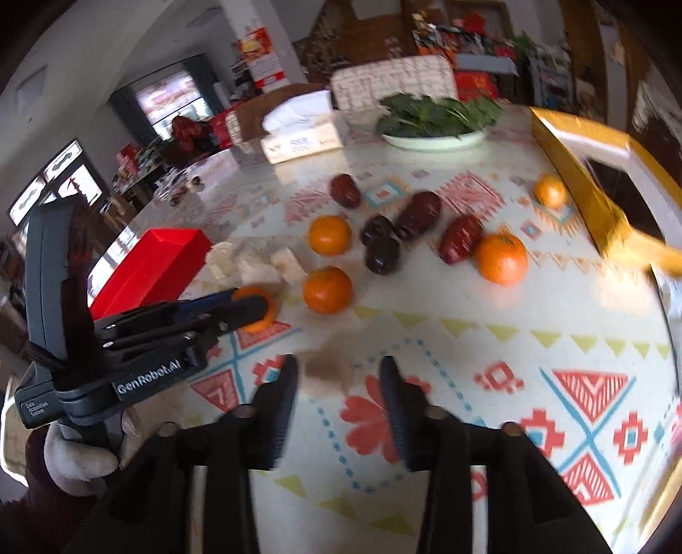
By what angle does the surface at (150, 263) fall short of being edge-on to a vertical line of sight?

~89°

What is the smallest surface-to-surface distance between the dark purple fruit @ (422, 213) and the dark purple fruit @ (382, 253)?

~14 millimetres

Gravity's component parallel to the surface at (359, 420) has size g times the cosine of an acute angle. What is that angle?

~90°

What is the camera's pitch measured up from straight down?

~45°

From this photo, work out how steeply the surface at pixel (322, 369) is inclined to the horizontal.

~0°

